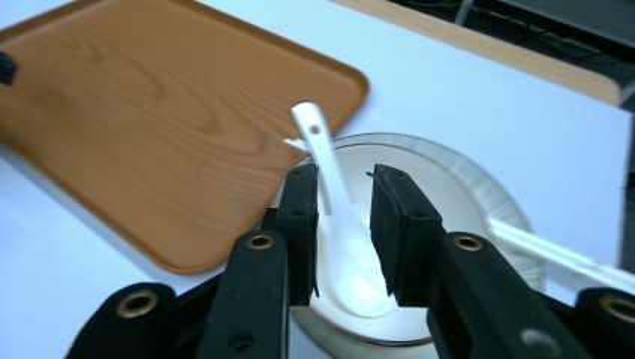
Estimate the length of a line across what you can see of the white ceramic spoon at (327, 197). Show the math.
Physical span ~ 13.3 cm
Edges: (295, 105), (370, 316)
Span in pixels = sqrt((370 - 295)**2 + (316 - 105)**2) = 224 px
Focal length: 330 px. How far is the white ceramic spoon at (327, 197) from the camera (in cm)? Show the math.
Distance = focal length * physical span / span in pixels = 330 * 13.3 / 224 = 19.6 cm
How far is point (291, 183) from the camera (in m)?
0.092
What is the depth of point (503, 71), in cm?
37.7
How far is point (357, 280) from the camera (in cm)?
19.6
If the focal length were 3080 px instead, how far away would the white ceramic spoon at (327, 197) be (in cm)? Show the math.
Distance = focal length * physical span / span in pixels = 3080 * 13.3 / 224 = 182.9 cm
